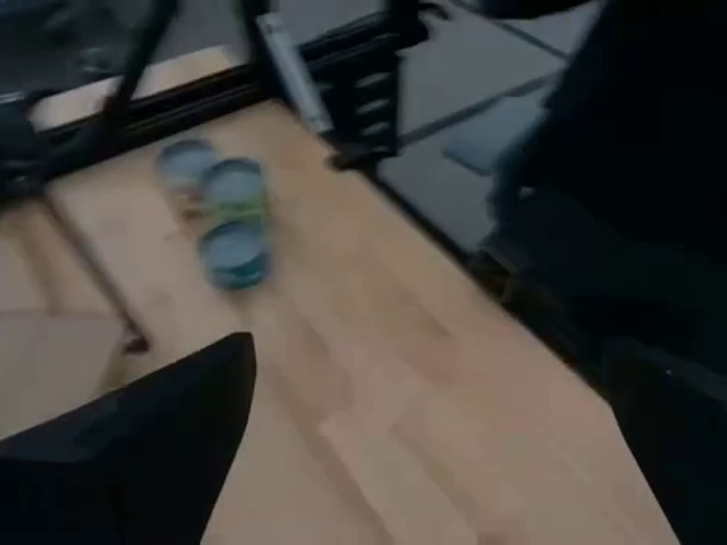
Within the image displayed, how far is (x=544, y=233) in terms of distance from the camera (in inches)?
20.45

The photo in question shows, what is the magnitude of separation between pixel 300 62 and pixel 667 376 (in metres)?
0.722

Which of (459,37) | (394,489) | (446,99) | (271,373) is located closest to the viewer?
(394,489)

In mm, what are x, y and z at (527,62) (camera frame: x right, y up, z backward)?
(812, 1034, -2365)

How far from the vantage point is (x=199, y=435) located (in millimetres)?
81

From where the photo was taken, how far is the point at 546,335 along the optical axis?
0.431 meters

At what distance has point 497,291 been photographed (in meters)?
0.459

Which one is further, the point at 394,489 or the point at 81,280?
the point at 81,280

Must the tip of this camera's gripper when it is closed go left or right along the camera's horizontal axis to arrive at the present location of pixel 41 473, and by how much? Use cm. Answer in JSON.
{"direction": "left", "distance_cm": 4.9}

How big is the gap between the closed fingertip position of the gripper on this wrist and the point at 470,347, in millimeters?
335

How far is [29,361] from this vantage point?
1.259 feet

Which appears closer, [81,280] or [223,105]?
[81,280]

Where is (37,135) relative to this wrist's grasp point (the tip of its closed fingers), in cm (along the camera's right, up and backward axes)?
(-17.8, 8.8, -14.3)

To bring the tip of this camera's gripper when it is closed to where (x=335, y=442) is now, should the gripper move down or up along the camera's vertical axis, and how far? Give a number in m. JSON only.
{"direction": "down", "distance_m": 0.112}

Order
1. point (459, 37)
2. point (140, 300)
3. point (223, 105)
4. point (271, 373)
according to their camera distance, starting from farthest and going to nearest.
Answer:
1. point (459, 37)
2. point (223, 105)
3. point (140, 300)
4. point (271, 373)

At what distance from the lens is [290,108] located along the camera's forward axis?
678 mm

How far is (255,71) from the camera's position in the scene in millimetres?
678

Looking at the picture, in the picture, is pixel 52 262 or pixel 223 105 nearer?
pixel 52 262

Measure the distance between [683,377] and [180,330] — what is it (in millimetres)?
432

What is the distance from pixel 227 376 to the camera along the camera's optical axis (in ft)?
0.294

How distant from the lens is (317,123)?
0.645m

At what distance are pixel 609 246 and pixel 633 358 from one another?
18.30 inches

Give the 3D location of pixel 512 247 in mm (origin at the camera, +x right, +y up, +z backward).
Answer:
(141, 24, -453)

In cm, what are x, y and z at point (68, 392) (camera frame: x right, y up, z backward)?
(-21.2, -8.7, -36.6)

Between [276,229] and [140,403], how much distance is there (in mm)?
469

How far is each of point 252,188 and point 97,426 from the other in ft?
1.465

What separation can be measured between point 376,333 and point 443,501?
15.2 centimetres
